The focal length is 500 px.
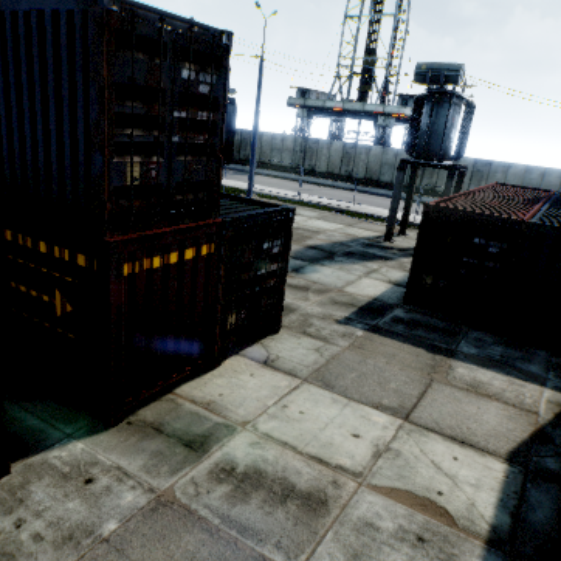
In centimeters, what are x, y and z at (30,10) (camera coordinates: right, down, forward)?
(-336, -361, 669)

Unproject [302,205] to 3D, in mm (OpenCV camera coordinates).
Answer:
(1338, -4564, 30760)

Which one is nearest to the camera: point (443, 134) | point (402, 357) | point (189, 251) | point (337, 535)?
point (337, 535)

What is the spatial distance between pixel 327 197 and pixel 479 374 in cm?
2656

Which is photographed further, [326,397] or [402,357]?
[402,357]

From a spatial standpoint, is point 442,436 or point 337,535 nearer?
point 337,535

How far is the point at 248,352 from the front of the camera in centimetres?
1067

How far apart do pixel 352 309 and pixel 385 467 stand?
22.4ft

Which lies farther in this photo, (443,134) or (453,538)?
(443,134)

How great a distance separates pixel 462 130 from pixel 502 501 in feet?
56.9

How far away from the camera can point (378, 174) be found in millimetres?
43339

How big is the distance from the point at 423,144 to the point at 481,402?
45.3 feet

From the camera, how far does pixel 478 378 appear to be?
10783 mm

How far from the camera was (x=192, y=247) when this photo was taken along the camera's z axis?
8.30 meters

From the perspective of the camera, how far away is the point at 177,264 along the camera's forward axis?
26.4 feet

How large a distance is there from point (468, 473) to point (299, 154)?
137 ft

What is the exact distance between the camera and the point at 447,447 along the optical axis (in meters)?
8.22

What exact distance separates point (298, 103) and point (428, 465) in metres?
52.2

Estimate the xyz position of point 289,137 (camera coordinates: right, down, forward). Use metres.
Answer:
(0.73, -13.26, 46.89)

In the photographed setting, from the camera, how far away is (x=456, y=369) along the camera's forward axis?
1110cm

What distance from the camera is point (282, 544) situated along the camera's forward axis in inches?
231

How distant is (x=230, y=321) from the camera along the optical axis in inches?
392

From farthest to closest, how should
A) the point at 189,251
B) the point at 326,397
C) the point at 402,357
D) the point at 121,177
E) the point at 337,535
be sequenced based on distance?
the point at 402,357
the point at 326,397
the point at 189,251
the point at 121,177
the point at 337,535
